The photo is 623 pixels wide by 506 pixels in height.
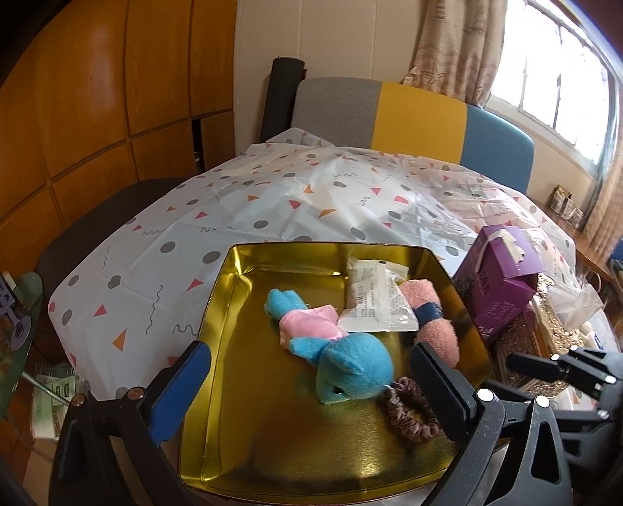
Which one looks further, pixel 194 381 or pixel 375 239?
pixel 375 239

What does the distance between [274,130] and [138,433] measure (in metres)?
1.26

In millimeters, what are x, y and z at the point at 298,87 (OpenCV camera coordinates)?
(-51, -860, 874)

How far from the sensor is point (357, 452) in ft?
0.54

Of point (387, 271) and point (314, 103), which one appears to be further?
point (314, 103)

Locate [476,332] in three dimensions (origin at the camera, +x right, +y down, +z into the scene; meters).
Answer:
(0.180, 0.066, 0.208)

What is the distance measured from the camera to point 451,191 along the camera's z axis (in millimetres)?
678

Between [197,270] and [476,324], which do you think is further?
[197,270]

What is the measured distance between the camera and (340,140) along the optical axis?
907 mm

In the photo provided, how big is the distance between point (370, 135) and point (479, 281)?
85.7 centimetres

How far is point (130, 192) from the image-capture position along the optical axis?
611 millimetres

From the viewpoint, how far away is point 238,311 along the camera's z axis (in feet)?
0.93

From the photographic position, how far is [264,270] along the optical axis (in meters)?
0.34

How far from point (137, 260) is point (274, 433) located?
368mm

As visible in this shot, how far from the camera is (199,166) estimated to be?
1.14m

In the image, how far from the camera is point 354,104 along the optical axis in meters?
0.82

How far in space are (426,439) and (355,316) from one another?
0.15 meters

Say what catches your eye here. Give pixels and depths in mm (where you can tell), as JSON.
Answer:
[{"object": "white packet", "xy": [374, 304], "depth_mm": 248}, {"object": "brown satin scrunchie", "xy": [409, 417], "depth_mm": 179}, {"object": "purple carton", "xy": [498, 288], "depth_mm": 188}, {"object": "gold tin tray", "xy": [249, 389], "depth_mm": 211}, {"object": "blue band", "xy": [426, 312]}, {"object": "patterned tablecloth", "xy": [273, 202], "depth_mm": 482}]
